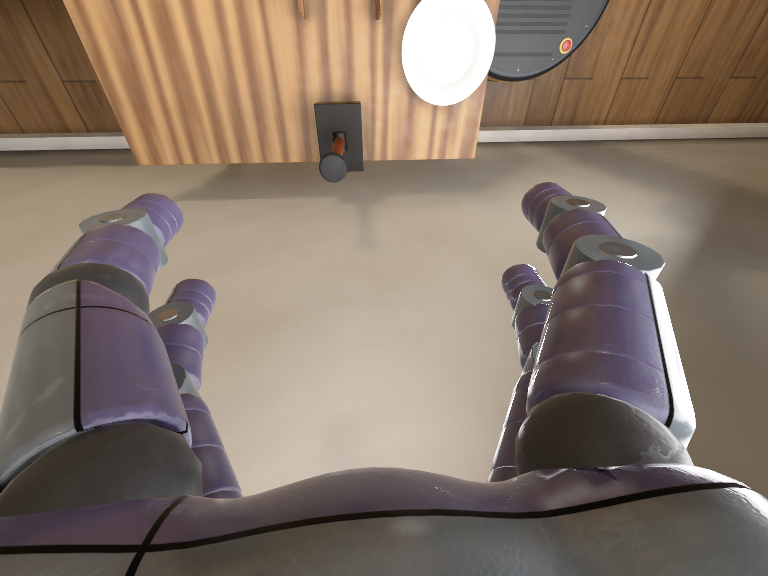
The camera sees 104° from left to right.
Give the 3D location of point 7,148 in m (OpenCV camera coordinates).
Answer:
(-1.649, -0.611, 1.316)

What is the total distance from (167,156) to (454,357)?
2.673 ft

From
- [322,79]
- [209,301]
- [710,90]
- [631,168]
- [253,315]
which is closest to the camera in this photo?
[209,301]

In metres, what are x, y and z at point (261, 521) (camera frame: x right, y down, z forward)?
(-0.012, 0.023, 0.030)

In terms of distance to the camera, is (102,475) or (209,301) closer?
(102,475)

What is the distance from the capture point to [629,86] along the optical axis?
145.8 centimetres

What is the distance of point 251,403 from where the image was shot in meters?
0.316

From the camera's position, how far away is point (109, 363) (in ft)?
0.167

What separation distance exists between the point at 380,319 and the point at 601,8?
4.813 ft

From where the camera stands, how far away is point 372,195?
85.2cm

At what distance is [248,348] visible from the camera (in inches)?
14.94

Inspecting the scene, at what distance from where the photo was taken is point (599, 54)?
1.374 m

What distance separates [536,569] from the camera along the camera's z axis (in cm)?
2.6

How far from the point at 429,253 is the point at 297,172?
702mm

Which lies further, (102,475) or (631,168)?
(631,168)

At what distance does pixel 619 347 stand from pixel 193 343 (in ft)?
0.454

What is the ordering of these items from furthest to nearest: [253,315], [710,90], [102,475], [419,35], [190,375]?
[710,90] > [419,35] > [253,315] > [190,375] > [102,475]

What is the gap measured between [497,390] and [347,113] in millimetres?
620

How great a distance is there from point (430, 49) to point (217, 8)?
42.8 centimetres

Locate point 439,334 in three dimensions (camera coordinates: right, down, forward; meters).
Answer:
(0.074, 0.062, 0.399)

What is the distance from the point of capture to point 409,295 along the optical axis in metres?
0.469

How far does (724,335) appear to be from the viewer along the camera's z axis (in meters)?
0.395

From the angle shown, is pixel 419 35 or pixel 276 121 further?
pixel 276 121
